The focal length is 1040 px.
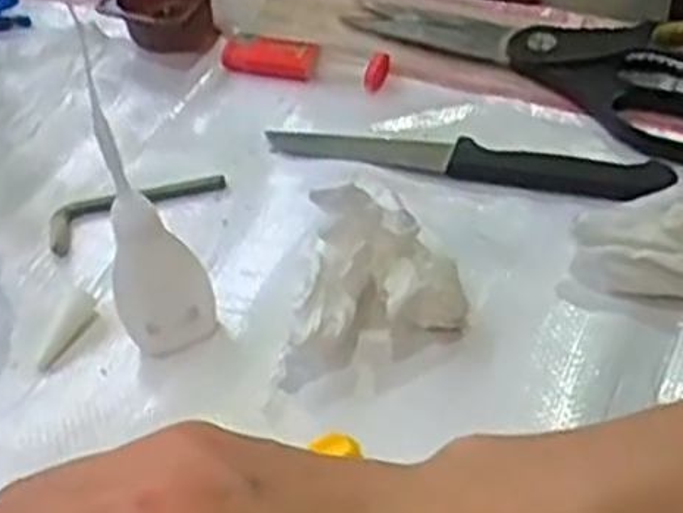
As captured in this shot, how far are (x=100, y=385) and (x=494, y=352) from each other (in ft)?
0.49

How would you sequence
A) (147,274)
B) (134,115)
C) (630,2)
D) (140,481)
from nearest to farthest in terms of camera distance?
(140,481) → (147,274) → (134,115) → (630,2)

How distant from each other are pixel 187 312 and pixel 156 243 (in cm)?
3.1

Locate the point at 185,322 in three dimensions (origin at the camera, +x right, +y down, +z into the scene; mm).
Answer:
(-60, 25, 395)

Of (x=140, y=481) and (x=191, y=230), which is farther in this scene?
(x=191, y=230)

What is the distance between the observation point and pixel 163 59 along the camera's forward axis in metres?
0.55

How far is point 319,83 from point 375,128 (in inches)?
1.74

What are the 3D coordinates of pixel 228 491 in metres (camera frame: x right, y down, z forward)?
(-0.026, 0.055, 0.238)

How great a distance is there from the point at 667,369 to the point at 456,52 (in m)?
0.22

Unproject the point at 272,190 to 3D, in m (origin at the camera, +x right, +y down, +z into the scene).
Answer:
(-0.031, -0.030, 0.468)

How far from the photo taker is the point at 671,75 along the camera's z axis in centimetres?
49.7

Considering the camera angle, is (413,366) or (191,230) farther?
(191,230)

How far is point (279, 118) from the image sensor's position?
507 millimetres

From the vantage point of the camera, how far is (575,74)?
19.72 inches

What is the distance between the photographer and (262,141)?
49.1cm

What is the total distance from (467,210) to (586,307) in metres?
0.07

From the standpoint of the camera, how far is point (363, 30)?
21.50 inches

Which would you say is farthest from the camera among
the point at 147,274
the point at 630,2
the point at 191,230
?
the point at 630,2

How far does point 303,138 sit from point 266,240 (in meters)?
0.07

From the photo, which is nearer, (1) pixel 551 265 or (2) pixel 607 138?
(1) pixel 551 265

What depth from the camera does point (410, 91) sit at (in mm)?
515

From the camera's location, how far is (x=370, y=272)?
40.2 cm

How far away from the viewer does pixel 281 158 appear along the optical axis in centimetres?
48.2
